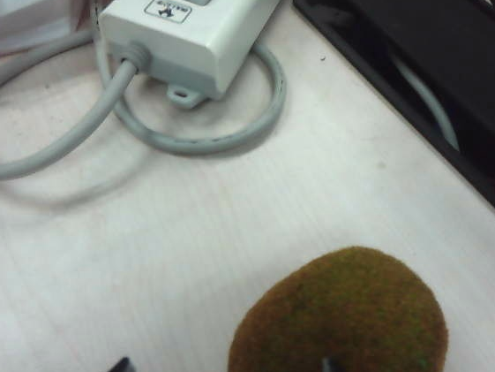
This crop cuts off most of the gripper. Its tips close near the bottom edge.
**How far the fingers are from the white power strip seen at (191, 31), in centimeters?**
14 cm

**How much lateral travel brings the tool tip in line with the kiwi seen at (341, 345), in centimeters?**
3 cm right

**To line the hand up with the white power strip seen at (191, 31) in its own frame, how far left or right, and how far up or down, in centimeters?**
3 cm left; 6 cm up

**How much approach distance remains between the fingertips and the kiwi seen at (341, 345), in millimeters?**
7 mm

